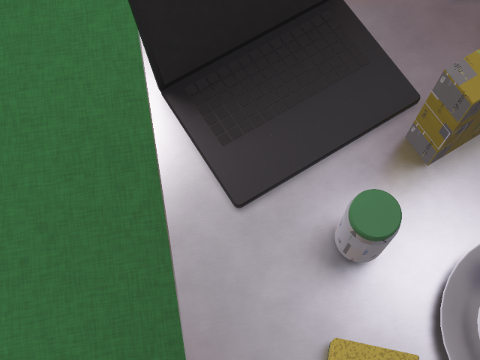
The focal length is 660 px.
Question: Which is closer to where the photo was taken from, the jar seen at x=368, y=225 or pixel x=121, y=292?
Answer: The jar seen at x=368, y=225.

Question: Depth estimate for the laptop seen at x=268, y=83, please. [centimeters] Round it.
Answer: 99 centimetres.

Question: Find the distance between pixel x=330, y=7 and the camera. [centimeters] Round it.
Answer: 104 centimetres.

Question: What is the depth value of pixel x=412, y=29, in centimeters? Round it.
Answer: 104 centimetres.

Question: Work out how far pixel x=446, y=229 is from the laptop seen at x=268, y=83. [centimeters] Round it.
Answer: 33 centimetres.

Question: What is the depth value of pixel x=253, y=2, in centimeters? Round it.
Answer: 96 centimetres.

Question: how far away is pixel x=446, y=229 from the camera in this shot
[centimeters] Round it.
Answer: 93 centimetres.

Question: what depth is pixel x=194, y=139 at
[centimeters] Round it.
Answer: 96 centimetres.

